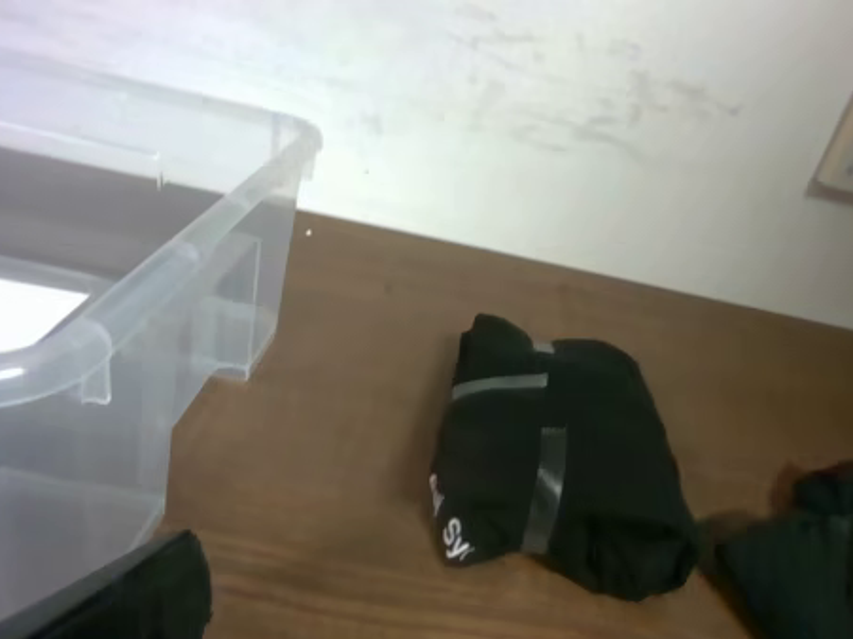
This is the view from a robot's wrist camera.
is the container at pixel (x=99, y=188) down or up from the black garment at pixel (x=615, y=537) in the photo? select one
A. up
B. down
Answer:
A
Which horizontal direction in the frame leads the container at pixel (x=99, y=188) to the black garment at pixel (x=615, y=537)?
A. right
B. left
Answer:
A
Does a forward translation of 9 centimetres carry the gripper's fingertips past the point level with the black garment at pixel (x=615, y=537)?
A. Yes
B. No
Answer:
B
